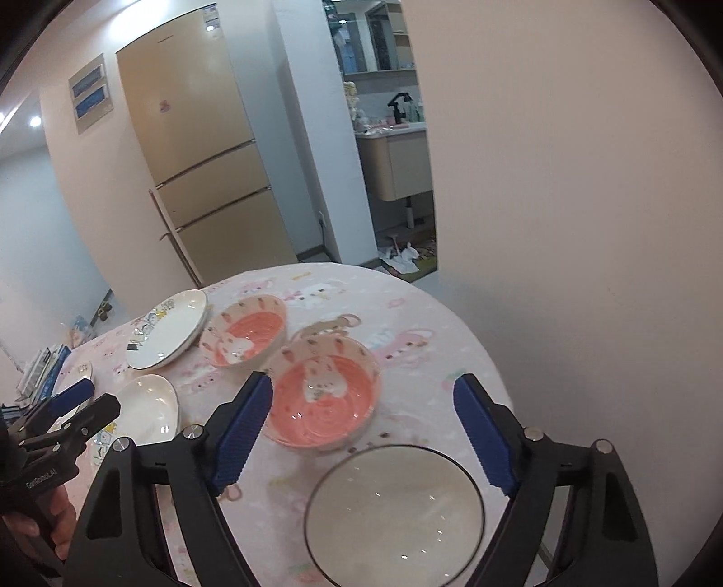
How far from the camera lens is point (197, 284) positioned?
1555 mm

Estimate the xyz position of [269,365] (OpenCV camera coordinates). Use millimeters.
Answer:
(-91, 65, 265)

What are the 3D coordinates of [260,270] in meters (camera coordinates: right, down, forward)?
(-0.205, -0.065, 0.547)

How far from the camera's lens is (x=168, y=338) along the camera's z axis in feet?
1.426

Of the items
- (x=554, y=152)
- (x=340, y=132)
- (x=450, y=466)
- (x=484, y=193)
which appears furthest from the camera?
(x=340, y=132)

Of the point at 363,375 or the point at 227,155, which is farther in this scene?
the point at 227,155

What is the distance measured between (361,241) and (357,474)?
155.8 centimetres

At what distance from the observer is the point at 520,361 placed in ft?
1.370

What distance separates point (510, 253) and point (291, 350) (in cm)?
32.5

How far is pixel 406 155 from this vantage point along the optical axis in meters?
1.411

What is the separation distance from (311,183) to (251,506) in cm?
167.1

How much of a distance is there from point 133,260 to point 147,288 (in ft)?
0.790

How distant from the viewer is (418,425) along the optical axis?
0.244 metres

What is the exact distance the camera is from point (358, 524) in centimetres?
14.8

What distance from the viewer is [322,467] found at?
0.227m

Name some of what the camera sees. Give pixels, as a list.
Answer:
- shallow pale dish (393, 515)

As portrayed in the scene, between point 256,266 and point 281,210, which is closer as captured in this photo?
point 256,266

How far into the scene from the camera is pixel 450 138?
36.6cm
